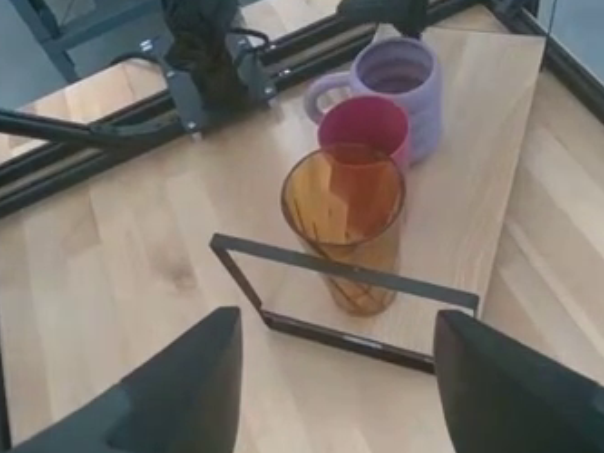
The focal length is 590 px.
> Check whether the red cup at (x=367, y=120) sits less than 100 cm away from the jaw tips.
Yes
> Do you know how far the fingertips are from the tall amber translucent tumbler at (x=341, y=196) in centimetres? Digits only.
38.9
